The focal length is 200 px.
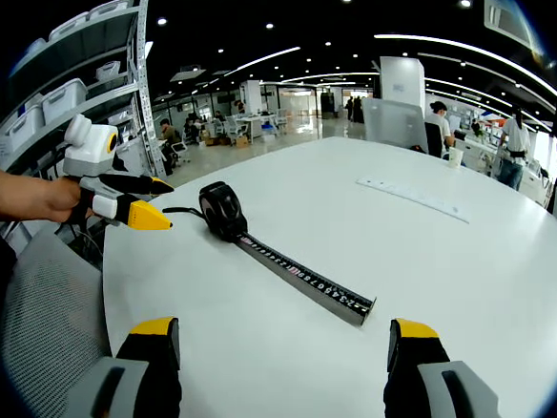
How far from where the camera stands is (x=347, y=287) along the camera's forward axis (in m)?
0.209

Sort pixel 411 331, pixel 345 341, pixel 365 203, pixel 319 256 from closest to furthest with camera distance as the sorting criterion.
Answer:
pixel 411 331 → pixel 345 341 → pixel 319 256 → pixel 365 203

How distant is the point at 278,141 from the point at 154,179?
4402 mm

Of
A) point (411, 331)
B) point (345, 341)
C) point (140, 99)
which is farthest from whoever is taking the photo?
point (140, 99)

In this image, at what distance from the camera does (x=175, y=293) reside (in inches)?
8.83

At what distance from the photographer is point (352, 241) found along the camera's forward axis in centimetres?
27.9

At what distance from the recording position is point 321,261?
25.4cm

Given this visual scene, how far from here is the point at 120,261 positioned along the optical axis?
11.47 inches

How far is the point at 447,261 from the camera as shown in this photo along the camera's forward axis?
208 mm

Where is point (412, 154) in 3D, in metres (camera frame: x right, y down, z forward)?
(0.568, -0.246, 0.703)

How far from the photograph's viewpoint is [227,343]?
0.163m

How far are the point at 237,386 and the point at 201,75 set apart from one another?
654.1 cm

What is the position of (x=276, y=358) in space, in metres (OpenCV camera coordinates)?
(-0.003, 0.135, 0.147)

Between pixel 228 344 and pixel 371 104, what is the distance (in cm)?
125.3

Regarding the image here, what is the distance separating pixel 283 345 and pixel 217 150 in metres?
4.913

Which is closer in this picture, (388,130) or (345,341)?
(345,341)

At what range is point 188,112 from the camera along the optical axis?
5.361m

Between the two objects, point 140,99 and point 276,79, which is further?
point 276,79

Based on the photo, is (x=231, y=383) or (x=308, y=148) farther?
(x=308, y=148)

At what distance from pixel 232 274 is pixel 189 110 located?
6629mm

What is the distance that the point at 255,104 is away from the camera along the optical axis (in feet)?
17.683

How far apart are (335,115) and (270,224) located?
5616 mm

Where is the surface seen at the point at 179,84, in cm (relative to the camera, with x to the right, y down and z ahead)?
(-307.6, -392.3, 486.5)
